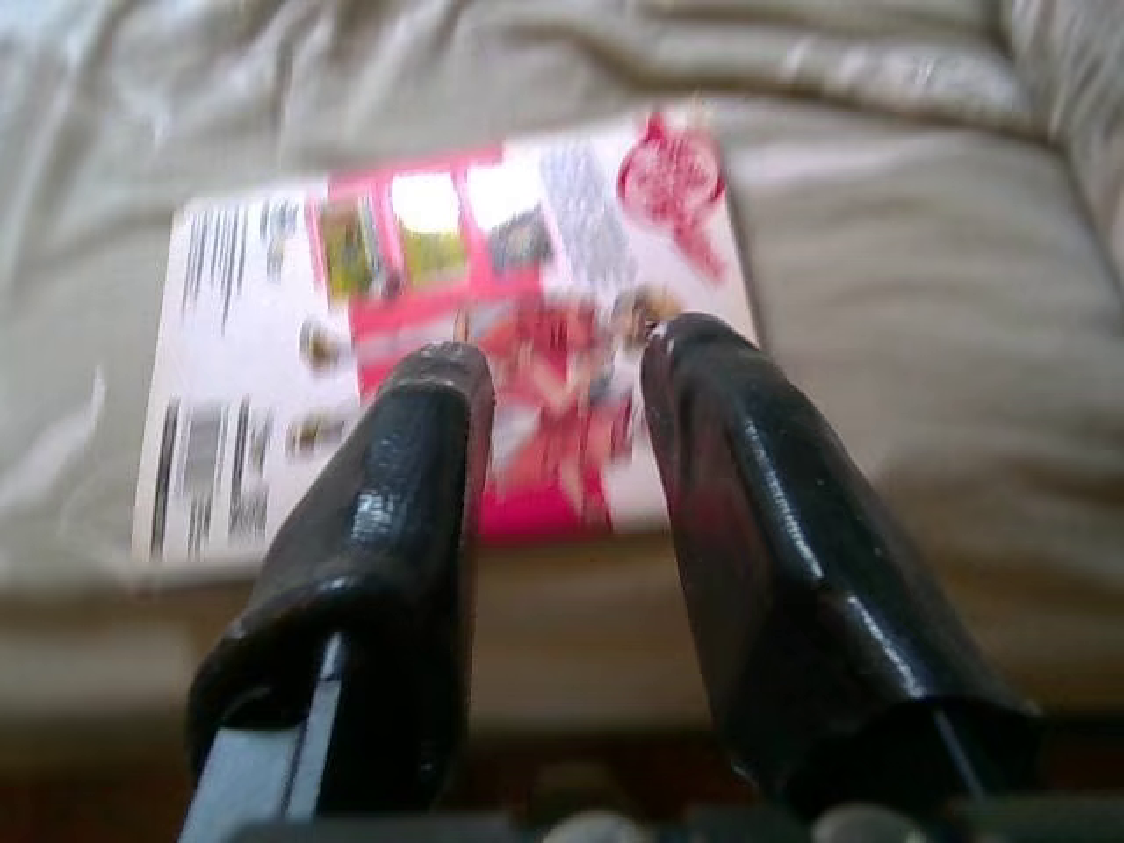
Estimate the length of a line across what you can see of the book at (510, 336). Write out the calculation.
True size ≈ 21.4 cm
Endpoints: (153, 375), (750, 310)
Apparent size = sqrt((750 - 153)^2 + (375 - 310)^2) = 601 px
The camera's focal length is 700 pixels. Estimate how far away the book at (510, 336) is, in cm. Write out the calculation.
Depth = focal length * true size / apparent size = 700 * 21.4 / 601 = 24.9 cm
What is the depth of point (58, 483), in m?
0.25
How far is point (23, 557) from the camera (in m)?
0.25
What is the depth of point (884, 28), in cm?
25.2
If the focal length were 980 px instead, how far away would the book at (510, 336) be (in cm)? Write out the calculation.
Depth = focal length * true size / apparent size = 980 * 21.4 / 601 = 34.9 cm
